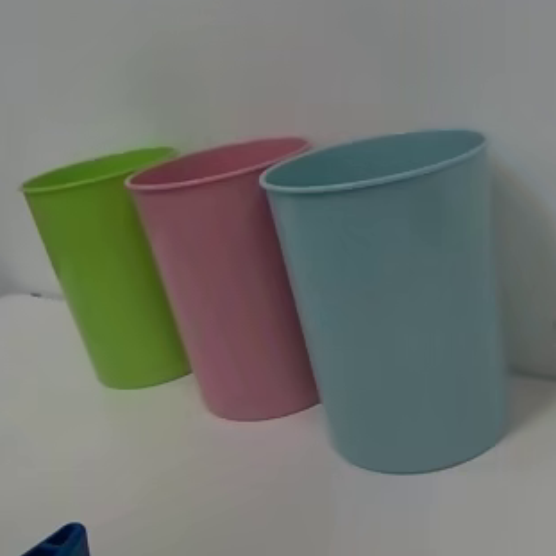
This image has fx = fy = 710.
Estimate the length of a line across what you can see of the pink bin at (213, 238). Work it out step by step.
True size: about 25.8 cm
Edges: (217, 149), (227, 417)
Size in the image = sqrt((227 - 217)^2 + (417 - 149)^2) = 268 px
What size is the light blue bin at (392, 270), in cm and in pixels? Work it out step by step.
True size: about 26.3 cm
Edges: (370, 138), (414, 471)
Size in the image = sqrt((414 - 370)^2 + (471 - 138)^2) = 336 px
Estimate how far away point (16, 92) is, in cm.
90.8
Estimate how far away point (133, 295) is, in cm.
69.8
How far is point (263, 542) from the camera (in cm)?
48.0
